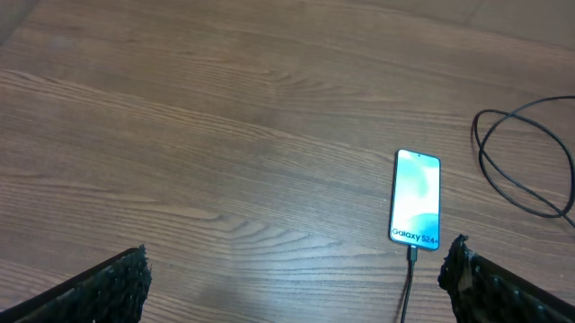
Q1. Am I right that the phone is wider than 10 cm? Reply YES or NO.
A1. NO.

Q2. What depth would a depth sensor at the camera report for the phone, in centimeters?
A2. 45.9 cm.

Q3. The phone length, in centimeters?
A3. 15.4 cm.

